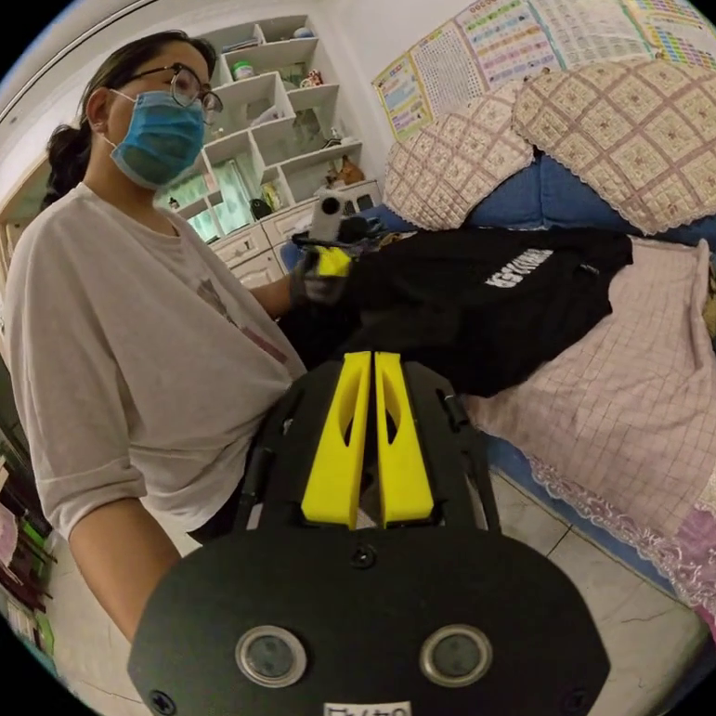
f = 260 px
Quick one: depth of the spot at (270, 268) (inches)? 77.9 in
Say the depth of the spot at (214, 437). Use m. 0.405 m
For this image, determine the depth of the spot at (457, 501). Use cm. 5.9 cm
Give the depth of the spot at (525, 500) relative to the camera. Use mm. 601 mm
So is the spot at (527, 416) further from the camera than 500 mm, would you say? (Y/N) N
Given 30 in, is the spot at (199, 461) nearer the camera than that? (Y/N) Y
